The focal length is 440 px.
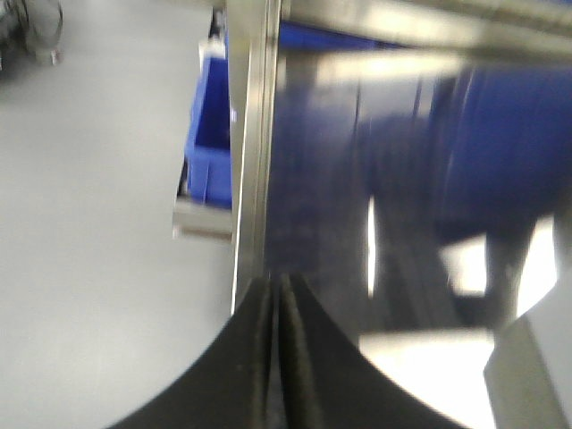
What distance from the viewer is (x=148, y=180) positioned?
1.473 meters

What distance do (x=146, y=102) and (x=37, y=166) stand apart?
1.521 ft

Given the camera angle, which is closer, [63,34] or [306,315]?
[306,315]

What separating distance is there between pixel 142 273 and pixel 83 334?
0.214 metres

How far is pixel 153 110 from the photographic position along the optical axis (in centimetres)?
170.6

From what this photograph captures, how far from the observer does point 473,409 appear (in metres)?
0.272

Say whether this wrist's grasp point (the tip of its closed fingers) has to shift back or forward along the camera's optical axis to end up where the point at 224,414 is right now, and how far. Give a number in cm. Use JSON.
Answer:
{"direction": "back", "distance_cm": 5.9}

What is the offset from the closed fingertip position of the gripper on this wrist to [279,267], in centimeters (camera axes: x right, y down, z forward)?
(0.1, 2.4, 21.2)

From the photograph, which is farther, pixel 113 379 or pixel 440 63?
pixel 113 379

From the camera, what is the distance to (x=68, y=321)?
3.771 feet

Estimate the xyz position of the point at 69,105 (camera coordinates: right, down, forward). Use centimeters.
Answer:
(-79.5, -35.0, 169.5)

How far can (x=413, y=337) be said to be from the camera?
0.304 metres

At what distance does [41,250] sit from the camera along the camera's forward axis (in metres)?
1.269

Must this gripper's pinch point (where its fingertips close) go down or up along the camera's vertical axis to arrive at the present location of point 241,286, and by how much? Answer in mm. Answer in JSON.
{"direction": "down", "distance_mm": 35}

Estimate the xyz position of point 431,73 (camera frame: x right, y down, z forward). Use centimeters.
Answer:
(18.4, -14.8, 53.3)

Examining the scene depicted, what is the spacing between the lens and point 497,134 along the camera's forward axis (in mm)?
463

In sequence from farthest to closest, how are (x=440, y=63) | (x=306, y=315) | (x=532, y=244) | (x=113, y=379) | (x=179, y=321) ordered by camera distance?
(x=179, y=321) > (x=113, y=379) > (x=440, y=63) > (x=532, y=244) > (x=306, y=315)

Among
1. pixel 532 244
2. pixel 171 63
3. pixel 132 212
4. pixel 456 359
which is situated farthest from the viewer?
pixel 171 63

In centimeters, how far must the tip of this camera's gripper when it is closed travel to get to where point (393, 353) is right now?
20.4

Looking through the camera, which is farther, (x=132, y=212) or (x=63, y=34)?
(x=63, y=34)

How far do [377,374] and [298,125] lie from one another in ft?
1.284

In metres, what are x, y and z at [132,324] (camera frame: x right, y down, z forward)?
(-0.380, 0.336, 1.164)

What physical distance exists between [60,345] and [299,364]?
3.967ft

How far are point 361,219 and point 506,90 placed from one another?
0.282 m

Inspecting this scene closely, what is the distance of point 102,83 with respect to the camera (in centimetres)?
179.2

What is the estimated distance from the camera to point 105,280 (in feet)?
4.040

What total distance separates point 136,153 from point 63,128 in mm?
303
